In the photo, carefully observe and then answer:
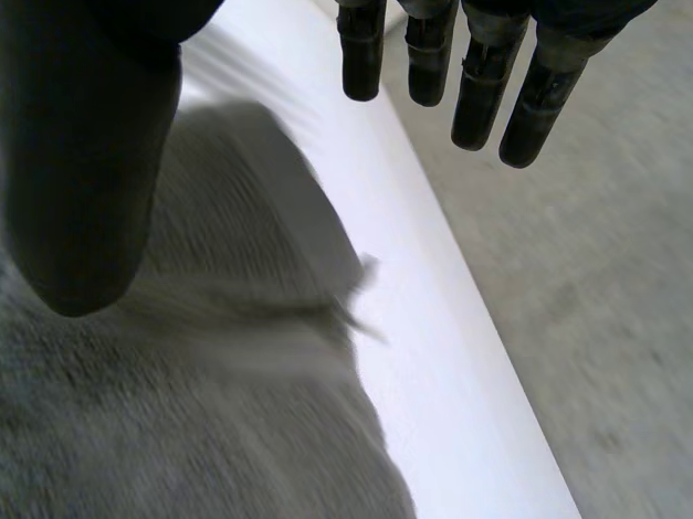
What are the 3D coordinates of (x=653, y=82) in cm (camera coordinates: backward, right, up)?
(-57.4, 40.8, 23.6)

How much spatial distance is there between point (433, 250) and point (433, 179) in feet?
0.626

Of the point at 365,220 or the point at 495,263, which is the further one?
the point at 495,263

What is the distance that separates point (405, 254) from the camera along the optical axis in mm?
519

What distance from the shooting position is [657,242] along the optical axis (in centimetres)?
55.1

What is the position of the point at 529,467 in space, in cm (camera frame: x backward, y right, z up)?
(-51.2, 21.6, -24.5)

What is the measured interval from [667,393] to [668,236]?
0.193 meters

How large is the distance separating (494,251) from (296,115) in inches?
14.56

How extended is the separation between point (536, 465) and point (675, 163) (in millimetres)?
417

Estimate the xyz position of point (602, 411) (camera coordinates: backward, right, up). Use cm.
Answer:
(-56.1, 33.1, -19.6)

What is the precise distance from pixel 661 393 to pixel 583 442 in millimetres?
113

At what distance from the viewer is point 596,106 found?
0.611 meters

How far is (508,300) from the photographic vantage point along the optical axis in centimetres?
64.7

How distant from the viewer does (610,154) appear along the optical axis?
594mm

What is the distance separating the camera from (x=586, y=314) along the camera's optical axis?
23.10 inches

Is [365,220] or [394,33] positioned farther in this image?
[394,33]

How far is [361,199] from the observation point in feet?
1.652

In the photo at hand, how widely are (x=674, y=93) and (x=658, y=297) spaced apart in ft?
0.871

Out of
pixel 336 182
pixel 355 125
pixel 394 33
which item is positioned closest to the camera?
pixel 336 182

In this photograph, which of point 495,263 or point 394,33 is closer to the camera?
point 495,263

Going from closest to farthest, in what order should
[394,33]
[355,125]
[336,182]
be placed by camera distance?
[336,182] < [355,125] < [394,33]

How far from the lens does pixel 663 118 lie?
1.846 ft

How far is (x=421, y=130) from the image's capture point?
0.772 metres
